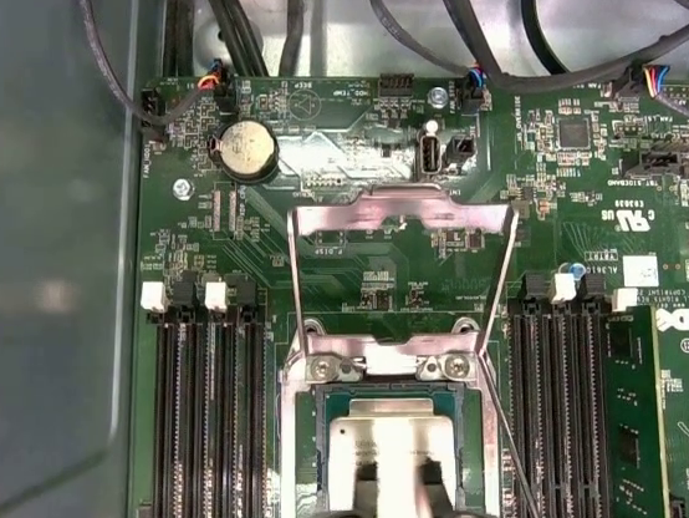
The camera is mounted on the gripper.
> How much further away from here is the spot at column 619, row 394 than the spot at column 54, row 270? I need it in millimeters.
22 mm
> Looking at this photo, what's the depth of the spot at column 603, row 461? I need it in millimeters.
164 mm
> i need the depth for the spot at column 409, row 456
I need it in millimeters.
161 mm
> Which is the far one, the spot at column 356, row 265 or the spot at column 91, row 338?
the spot at column 356, row 265
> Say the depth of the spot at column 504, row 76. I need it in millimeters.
171 mm
